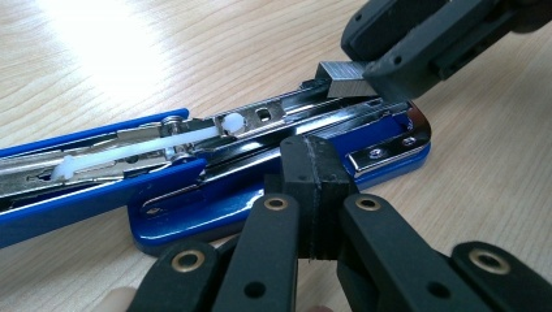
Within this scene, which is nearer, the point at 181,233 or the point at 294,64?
the point at 181,233

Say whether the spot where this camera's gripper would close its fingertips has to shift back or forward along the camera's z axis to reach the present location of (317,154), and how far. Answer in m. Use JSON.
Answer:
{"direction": "back", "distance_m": 0.039}

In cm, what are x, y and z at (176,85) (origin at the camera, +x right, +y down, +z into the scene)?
(-5.4, -3.9, 15.3)

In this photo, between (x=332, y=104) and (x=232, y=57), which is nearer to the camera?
(x=332, y=104)

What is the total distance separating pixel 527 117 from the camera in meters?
0.158

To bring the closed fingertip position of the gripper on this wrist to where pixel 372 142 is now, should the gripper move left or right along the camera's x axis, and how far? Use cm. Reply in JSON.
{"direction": "right", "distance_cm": 3.2}

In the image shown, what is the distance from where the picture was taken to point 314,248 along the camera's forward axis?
0.062 meters

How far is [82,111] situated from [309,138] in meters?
0.119

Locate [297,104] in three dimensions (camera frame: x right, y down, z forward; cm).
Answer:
(0.8, -2.0, 10.9)

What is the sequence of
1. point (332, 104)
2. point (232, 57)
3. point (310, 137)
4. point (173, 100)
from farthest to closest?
point (232, 57) > point (173, 100) > point (332, 104) > point (310, 137)

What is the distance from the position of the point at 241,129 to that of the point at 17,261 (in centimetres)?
9.1

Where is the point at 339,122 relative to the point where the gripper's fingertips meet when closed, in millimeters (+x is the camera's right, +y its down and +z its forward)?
(16, -21, 0)

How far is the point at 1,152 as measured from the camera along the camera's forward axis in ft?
0.271

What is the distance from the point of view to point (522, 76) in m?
0.178

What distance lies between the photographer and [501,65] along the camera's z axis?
0.183 meters

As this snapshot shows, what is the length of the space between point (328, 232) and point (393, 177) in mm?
79

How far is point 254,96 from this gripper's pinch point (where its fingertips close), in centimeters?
5.9

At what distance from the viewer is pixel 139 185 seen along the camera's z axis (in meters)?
0.085

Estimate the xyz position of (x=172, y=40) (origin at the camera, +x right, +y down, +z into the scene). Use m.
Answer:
(-0.064, -0.072, 0.174)

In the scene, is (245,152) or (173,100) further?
(173,100)

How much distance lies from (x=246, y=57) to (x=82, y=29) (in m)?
0.105

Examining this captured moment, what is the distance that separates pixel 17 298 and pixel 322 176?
0.108 metres

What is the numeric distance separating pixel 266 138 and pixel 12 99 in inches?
5.28

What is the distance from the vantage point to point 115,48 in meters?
0.166

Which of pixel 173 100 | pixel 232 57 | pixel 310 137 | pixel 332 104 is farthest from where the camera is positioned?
pixel 232 57

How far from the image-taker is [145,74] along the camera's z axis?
0.156 m

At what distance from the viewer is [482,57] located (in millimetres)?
187
